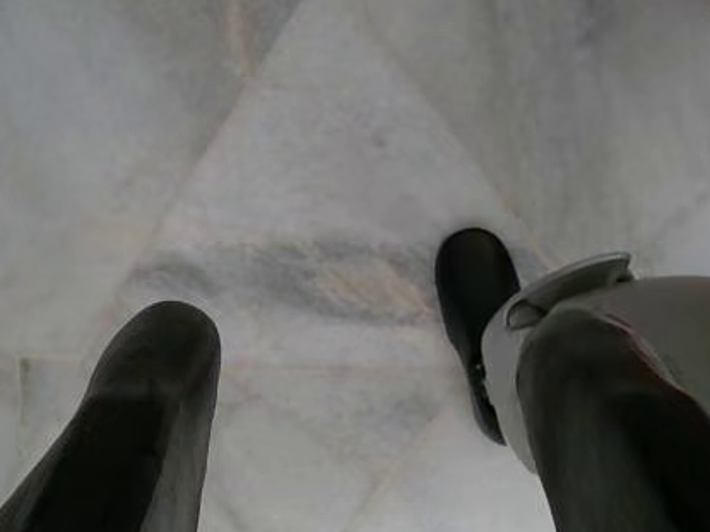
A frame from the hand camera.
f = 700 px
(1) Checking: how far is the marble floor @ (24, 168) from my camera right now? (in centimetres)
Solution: 68 centimeters
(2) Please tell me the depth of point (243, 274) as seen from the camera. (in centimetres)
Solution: 66 centimeters
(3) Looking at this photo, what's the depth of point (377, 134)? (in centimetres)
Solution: 64 centimeters
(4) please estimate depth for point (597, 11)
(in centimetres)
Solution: 62 centimeters
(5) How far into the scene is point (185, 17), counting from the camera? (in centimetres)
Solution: 66 centimeters
